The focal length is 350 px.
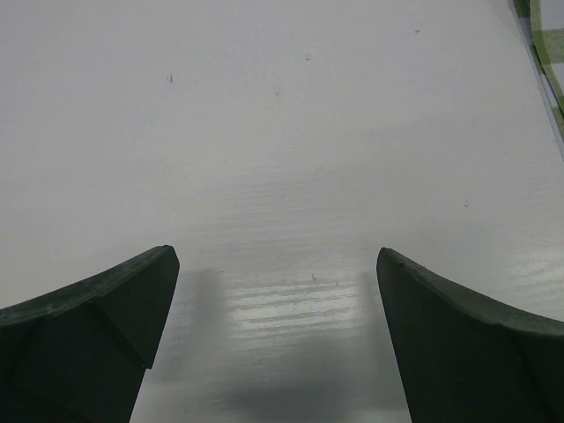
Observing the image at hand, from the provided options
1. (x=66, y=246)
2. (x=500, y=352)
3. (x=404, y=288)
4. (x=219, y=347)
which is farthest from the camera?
(x=66, y=246)

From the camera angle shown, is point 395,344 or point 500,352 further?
point 395,344

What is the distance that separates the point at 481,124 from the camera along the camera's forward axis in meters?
0.203

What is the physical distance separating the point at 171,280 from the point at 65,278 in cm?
8.1

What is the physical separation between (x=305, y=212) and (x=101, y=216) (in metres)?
0.116

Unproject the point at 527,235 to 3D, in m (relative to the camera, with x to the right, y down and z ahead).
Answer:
(0.126, 0.011, 0.179)

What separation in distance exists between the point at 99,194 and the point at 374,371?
178 mm

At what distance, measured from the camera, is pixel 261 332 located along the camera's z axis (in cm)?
17.0

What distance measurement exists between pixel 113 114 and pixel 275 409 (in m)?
0.197

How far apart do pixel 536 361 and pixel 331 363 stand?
120 mm

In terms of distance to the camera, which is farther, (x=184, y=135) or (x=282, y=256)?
(x=184, y=135)

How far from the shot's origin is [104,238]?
191mm

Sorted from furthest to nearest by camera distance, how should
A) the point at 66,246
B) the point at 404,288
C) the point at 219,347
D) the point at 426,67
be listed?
the point at 426,67, the point at 66,246, the point at 219,347, the point at 404,288

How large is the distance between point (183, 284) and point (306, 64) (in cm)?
15.6

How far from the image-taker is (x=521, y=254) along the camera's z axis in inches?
6.91

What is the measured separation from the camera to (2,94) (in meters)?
0.229

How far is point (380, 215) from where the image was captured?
18.7cm

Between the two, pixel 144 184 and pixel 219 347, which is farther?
pixel 144 184

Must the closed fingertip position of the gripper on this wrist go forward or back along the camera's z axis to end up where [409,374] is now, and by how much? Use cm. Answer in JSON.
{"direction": "back", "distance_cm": 3.8}

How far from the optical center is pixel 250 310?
174 mm

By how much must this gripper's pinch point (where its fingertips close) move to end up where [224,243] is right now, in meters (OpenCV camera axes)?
(-0.029, -0.001, 0.037)

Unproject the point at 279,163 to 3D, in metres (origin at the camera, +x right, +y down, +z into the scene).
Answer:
(-0.003, -0.030, 0.201)

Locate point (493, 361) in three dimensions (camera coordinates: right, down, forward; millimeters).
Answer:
(40, 28, 66)

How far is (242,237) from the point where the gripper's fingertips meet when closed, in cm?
4.2

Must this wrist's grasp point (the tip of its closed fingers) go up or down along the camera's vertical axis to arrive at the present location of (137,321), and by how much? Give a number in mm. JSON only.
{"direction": "down", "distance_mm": 19}

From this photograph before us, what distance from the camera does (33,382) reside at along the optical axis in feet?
0.225

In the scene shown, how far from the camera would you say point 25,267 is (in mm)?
187
